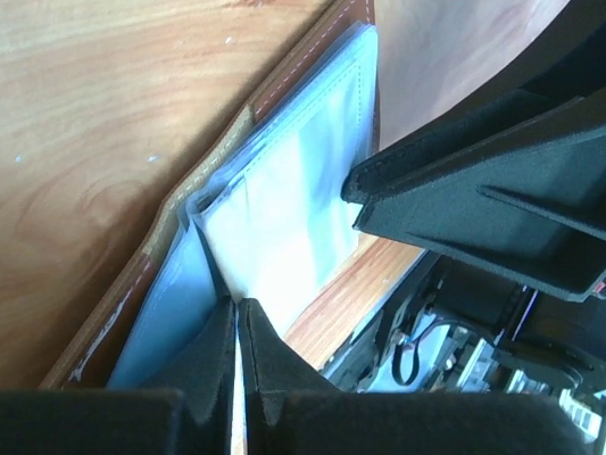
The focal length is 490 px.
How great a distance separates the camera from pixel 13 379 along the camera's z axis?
0.090 meters

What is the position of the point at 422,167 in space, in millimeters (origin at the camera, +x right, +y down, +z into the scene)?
(38, -19, 166)

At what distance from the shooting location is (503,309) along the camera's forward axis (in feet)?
1.267

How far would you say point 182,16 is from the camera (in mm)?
93

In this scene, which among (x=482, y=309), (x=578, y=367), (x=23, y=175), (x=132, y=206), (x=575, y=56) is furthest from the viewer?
(x=482, y=309)

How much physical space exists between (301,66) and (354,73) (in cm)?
2.1

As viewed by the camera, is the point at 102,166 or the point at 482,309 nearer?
the point at 102,166

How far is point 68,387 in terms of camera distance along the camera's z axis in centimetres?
9.9

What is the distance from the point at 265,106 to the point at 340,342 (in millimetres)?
196

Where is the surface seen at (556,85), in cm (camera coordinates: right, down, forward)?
(7.8, -4.4, 16.4)

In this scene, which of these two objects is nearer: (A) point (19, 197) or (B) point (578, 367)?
(A) point (19, 197)

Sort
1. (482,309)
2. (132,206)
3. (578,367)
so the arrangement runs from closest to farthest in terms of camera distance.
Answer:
(132,206)
(578,367)
(482,309)

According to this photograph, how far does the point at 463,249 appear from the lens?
0.542 ft

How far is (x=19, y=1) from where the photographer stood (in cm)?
6.6

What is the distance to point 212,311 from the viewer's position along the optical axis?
0.129m

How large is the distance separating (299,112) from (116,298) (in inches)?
2.60

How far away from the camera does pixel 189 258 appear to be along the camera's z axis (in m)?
0.115

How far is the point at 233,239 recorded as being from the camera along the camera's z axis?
0.413 ft

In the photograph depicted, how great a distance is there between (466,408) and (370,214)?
0.387 ft

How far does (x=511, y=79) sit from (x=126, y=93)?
129mm

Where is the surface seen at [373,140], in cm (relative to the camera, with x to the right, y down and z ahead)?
(2.4, -3.0, 17.8)

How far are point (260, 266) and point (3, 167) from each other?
81mm

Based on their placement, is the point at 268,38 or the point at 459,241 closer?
the point at 268,38
